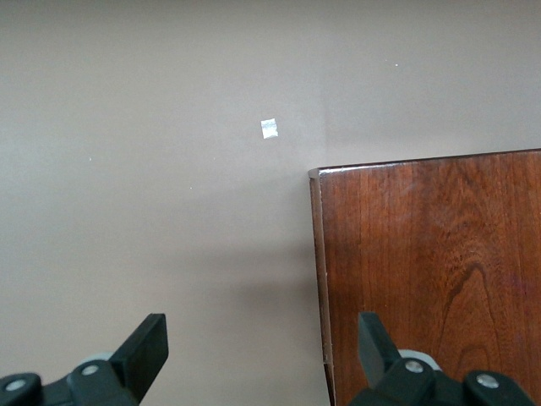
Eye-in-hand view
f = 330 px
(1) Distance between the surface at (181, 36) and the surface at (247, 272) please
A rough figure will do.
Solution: About 41 centimeters.
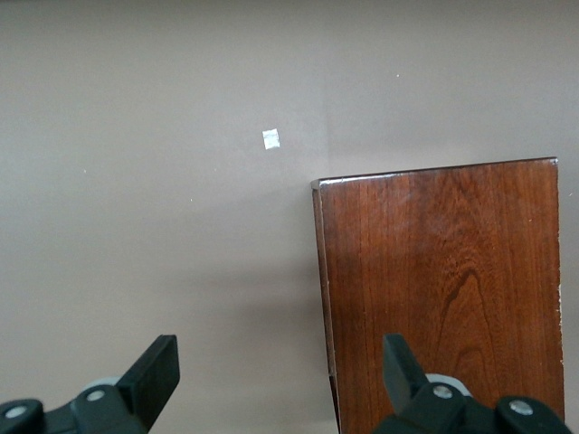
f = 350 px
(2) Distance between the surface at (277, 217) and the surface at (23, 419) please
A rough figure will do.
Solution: About 50 centimeters.
